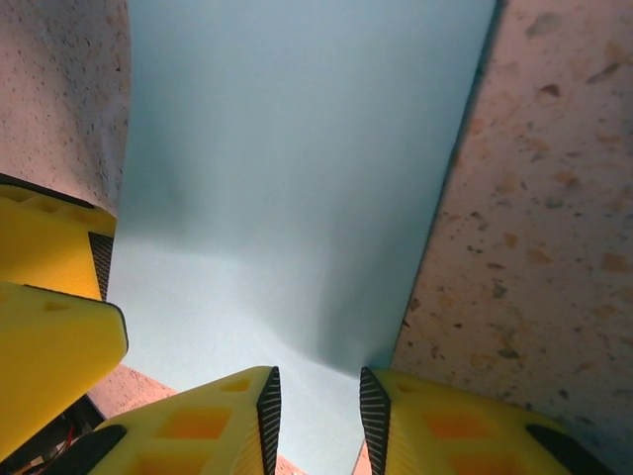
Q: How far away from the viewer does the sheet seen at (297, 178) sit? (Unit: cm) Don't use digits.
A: nine centimetres
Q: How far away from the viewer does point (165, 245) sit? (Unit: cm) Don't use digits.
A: thirteen centimetres
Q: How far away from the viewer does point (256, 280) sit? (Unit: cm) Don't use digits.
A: eleven centimetres
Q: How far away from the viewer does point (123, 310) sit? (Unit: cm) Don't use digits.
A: fourteen centimetres
